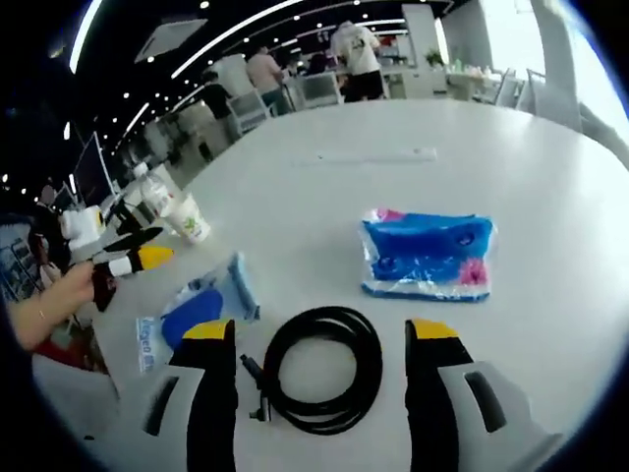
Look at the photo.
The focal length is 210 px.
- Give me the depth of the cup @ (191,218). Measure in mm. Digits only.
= 304
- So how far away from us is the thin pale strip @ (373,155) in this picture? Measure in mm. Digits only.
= 380
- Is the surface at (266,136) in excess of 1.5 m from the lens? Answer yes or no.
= No.
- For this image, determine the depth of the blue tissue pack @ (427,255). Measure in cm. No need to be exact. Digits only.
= 19
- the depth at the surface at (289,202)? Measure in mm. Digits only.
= 339
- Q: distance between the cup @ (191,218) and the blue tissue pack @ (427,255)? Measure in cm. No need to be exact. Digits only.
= 35
